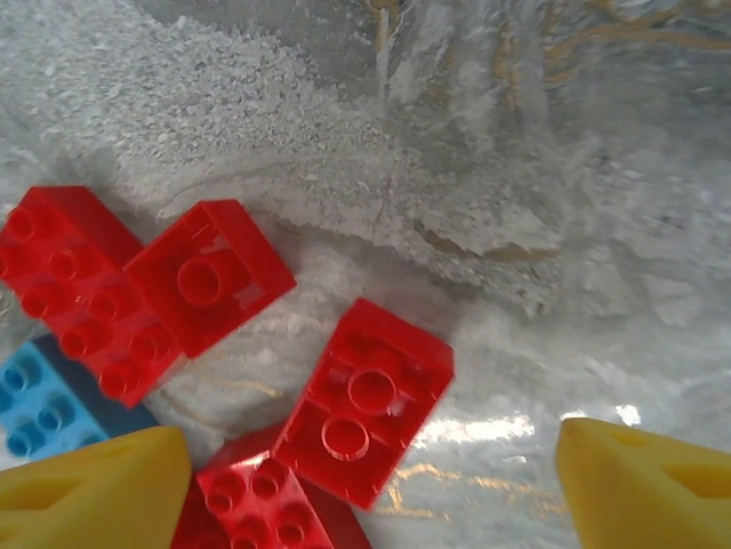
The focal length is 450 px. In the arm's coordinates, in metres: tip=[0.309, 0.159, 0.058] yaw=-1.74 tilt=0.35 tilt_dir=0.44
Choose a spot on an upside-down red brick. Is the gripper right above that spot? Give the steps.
Upside-down red brick: pixel (366, 400)
Spot straight below the gripper: (388, 400)
Offset right in the image ≈ -0.006 m
Offset up in the image ≈ -0.001 m
Image right, in the arm's axes = (cos(yaw), sin(yaw)) = (cos(-1.74), sin(-1.74)) = (-0.168, -0.986)
Image up, in the arm's axes = (-sin(yaw), cos(yaw)) = (0.986, -0.168)
Move = offset right × image right + offset up × image up = -0.006 × (-0.168, -0.986) + (-0.001) × (0.986, -0.168) = (0.000, 0.006) m
Goal = tip + move = (0.309, 0.159) + (0.000, 0.006) = (0.309, 0.165) m
Length of the move = √(0.000² + 0.006²) = 0.006 m
Lined up (within 0.02 m)? 0.006 < 0.02, so yes
